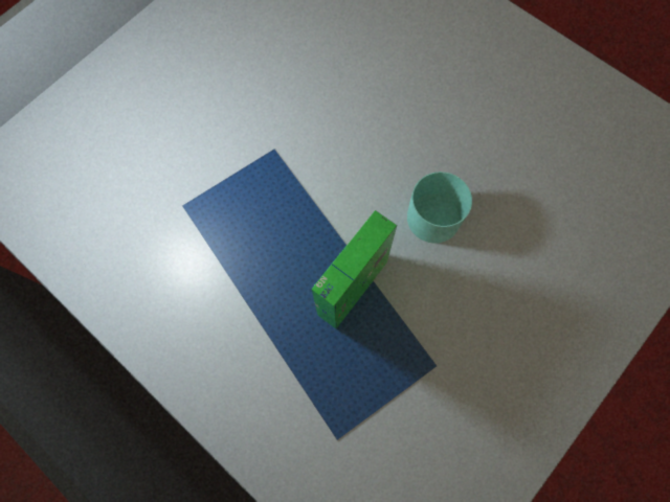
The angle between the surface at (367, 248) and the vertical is 90 degrees.
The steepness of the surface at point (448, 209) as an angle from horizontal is 1 degree.
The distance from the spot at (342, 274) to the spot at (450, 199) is 36.4 cm.
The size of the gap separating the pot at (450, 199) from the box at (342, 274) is 7.9 cm.
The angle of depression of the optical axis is 72 degrees.
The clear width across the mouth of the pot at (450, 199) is 10.6 cm.
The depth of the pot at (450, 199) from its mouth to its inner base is 9.4 cm.
